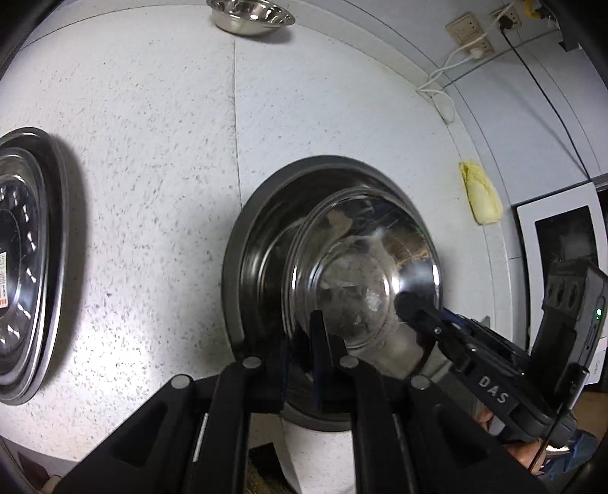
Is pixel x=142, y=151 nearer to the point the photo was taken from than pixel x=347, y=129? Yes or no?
Yes.

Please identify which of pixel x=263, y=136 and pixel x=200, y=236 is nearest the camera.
Pixel x=200, y=236.

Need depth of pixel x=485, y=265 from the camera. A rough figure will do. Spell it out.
Thirty-eight centimetres.

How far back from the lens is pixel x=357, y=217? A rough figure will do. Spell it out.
Fifteen centimetres.

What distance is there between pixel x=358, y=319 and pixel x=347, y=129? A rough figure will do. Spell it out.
Twenty centimetres.

